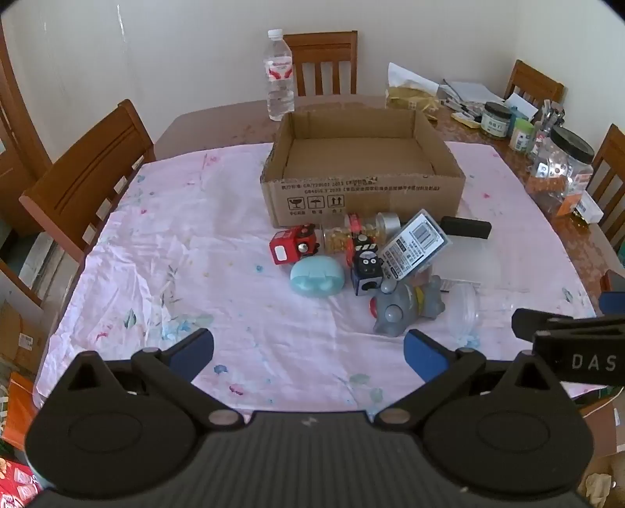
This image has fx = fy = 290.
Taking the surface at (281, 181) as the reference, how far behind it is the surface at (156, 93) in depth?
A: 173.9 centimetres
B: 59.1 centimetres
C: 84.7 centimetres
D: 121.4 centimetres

C

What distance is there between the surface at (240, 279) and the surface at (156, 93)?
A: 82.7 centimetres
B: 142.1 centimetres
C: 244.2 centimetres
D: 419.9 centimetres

B

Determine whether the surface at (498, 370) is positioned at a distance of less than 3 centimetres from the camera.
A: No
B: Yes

A

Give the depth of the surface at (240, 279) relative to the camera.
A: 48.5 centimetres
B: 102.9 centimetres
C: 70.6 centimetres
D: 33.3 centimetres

D

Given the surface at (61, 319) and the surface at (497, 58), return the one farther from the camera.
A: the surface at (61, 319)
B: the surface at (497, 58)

B

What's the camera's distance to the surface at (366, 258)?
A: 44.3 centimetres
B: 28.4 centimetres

B

